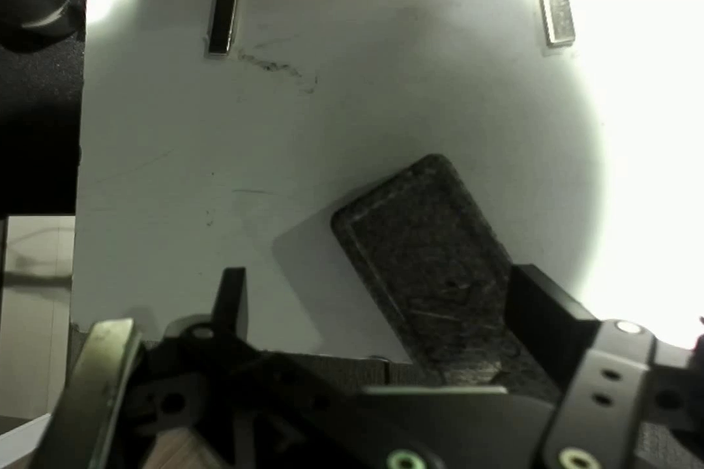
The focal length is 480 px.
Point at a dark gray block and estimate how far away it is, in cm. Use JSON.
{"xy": [424, 261], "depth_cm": 17.6}
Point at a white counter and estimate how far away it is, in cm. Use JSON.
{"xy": [158, 234], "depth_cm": 22.3}
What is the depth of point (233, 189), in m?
0.218
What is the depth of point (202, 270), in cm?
21.8
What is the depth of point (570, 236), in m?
0.192
